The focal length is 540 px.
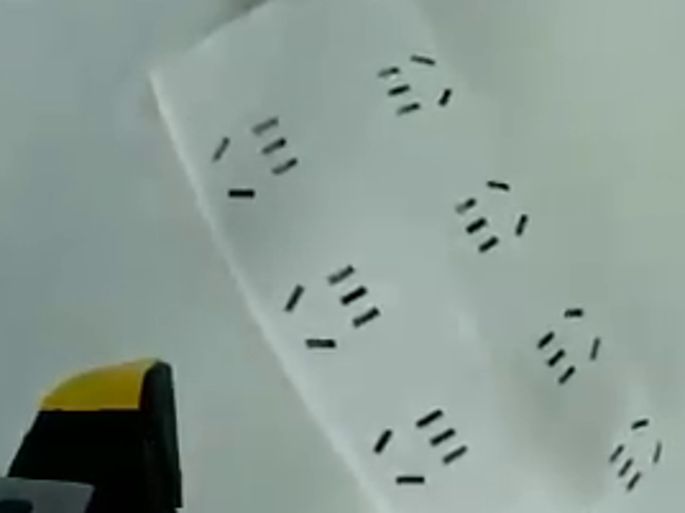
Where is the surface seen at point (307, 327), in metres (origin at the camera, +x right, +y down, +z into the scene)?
(-0.010, 0.020, 0.148)

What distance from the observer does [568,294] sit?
0.157 meters

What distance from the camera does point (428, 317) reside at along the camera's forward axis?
147 mm

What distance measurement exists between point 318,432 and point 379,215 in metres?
0.071

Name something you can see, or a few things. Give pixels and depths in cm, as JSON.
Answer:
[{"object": "strip", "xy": [364, 297], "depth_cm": 14.6}]

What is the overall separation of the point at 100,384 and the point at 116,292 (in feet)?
0.233

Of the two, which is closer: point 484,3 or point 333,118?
point 333,118

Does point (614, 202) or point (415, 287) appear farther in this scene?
point (614, 202)

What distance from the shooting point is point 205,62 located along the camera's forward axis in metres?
0.155

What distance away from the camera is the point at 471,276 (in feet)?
0.491

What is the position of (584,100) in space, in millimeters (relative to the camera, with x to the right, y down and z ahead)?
(94, -60, 191)

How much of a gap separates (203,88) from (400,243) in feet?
0.245

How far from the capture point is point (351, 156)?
0.489 feet

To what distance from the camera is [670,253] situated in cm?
18.6

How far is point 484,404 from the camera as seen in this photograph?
144 millimetres

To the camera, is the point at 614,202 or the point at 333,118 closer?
the point at 333,118

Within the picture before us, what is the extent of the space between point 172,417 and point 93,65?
0.427ft

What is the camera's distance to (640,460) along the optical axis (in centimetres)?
15.0
